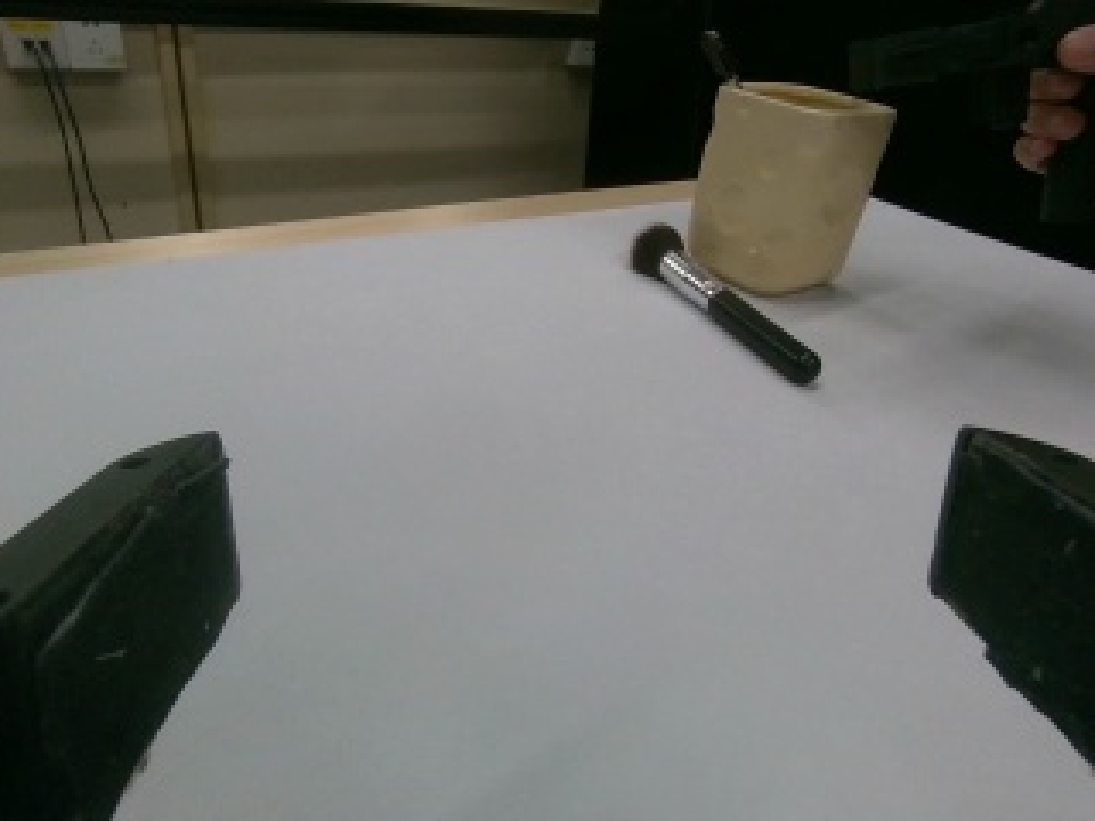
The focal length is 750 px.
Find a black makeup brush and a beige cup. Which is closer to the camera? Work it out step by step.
Black makeup brush: at (658, 251), depth ≈ 45.3 cm
Beige cup: at (799, 135), depth ≈ 39.7 cm
Compare the depths: 39.7 < 45.3
Closer to the camera: beige cup
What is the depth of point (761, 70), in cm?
122.5
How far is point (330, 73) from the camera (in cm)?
150.0
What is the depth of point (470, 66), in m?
1.665
